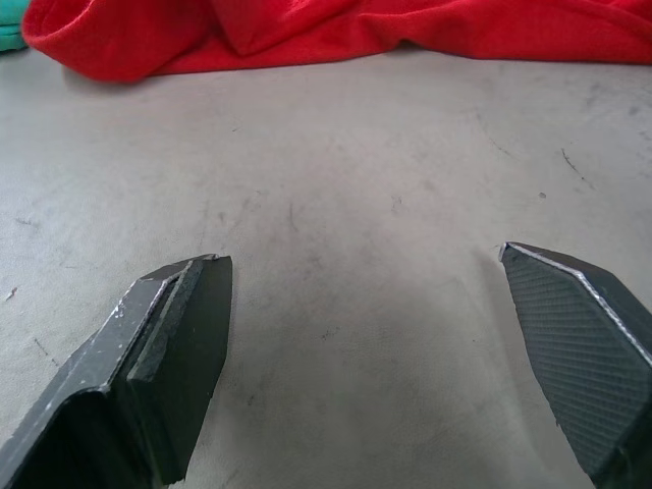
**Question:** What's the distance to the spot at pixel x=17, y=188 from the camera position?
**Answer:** Approximately 0.135 meters

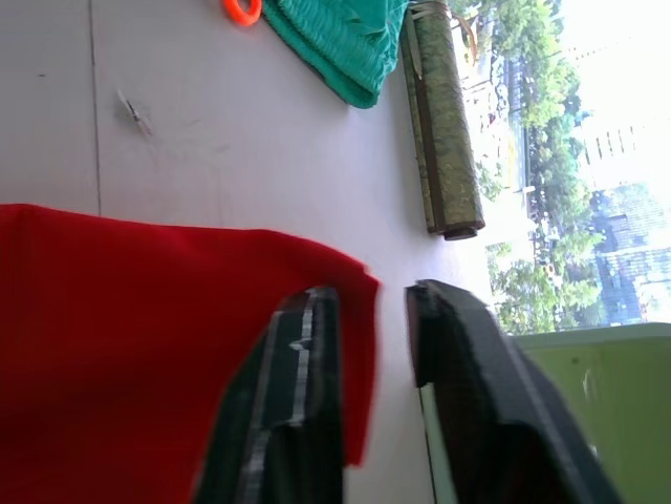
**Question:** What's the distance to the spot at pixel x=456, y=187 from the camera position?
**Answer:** Approximately 0.391 meters

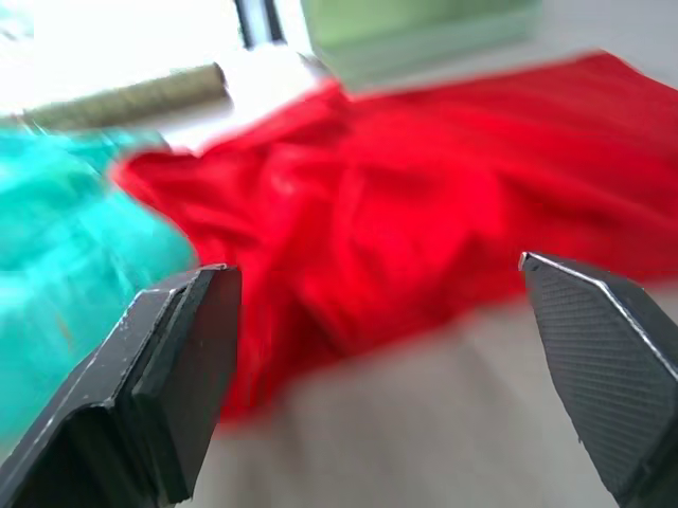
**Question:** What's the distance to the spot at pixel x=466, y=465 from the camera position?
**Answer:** Approximately 0.106 meters

